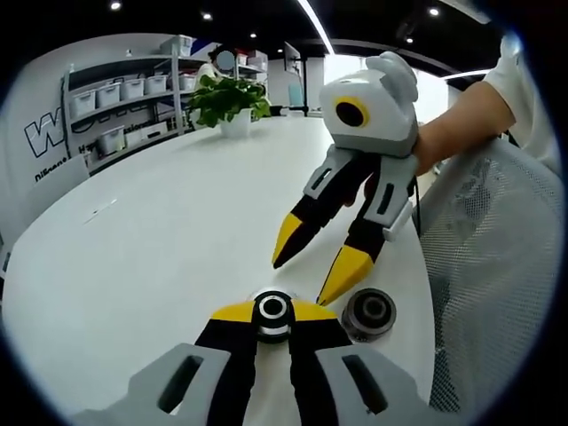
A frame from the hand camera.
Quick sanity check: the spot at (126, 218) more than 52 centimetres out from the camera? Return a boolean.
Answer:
false
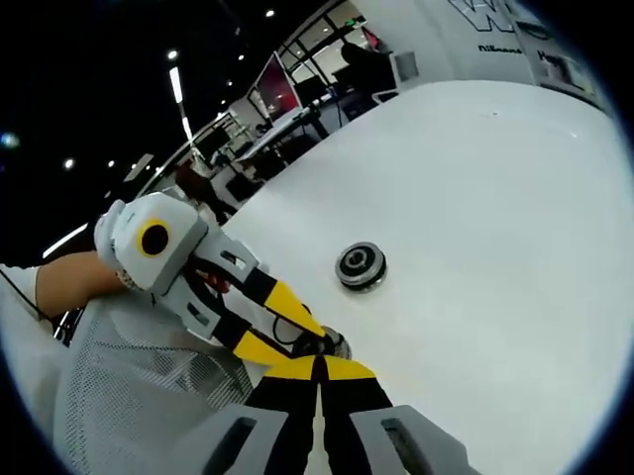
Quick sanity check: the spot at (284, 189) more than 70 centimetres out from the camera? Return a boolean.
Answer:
false
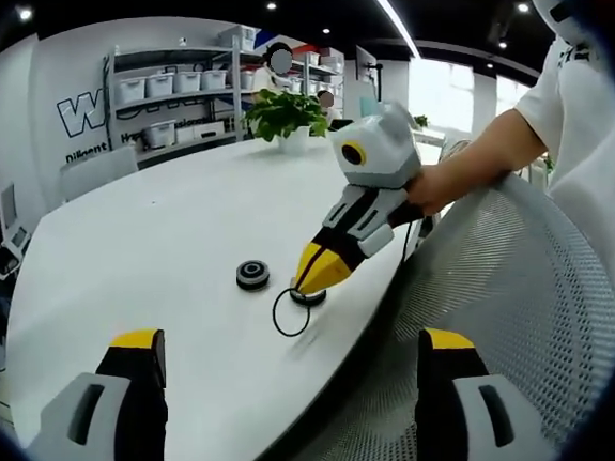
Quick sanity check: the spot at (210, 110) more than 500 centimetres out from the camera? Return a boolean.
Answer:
false
